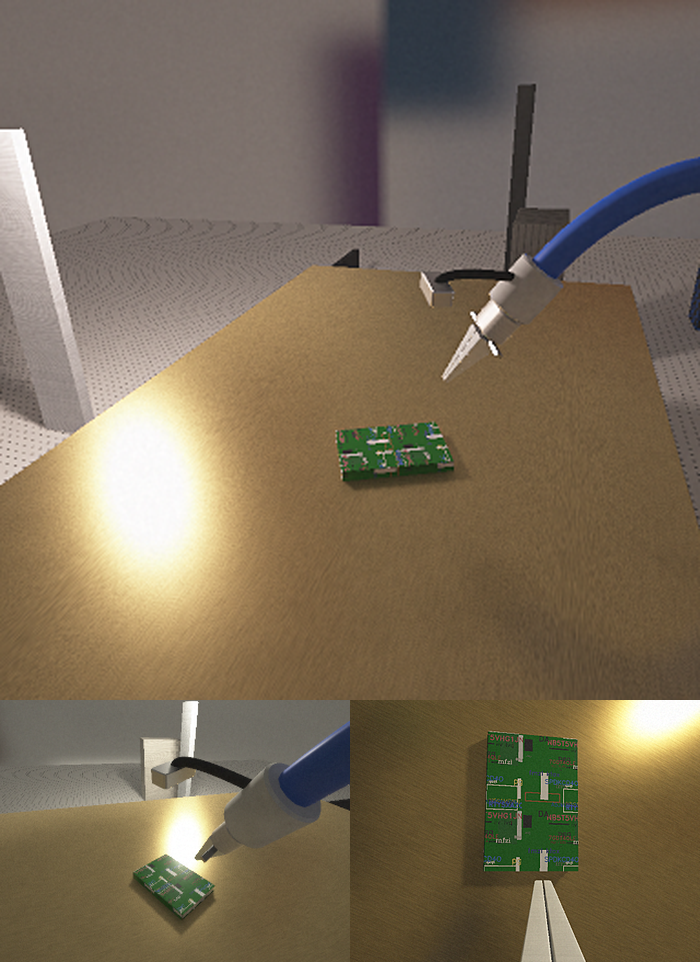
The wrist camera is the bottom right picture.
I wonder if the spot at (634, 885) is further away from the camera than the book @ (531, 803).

yes

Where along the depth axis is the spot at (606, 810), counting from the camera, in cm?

Its depth is about 33.1 centimeters.

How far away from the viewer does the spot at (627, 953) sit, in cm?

I'd estimate 32.8 centimeters.

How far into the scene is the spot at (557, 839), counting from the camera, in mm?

The depth is 295 millimeters.

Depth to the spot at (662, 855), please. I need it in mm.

I'd say 345 millimeters.

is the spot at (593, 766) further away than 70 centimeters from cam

no

